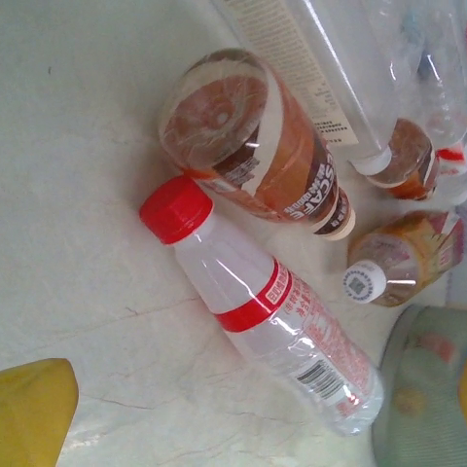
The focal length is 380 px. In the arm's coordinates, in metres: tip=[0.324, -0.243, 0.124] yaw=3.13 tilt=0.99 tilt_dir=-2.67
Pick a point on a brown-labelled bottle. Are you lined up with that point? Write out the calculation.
Brown-labelled bottle: pixel (250, 146)
Going straight down, the gripper lands at: (63, 314)
Gap right in the image ≈ 0.041 m
Gap up in the image ≈ 0.066 m
Image right, in the arm's axes = (cos(yaw), sin(yaw)) = (cos(3.13), sin(3.13)) = (-1.000, 0.012)
Image up, in the arm's axes = (-sin(yaw), cos(yaw)) = (-0.012, -1.000)
Move = gap right * image right + gap up * image up = 0.041 * (-1.000, 0.012) + 0.066 * (-0.012, -1.000) = (-0.042, -0.066) m
Goal = tip + move = (0.324, -0.243) + (-0.042, -0.066) = (0.282, -0.309) m
Length of the move = sqrt((-0.042)^2 + (-0.066)^2) = 0.078 m
Lined up (within 0.02 m)? 0.078 >= 0.02, so no
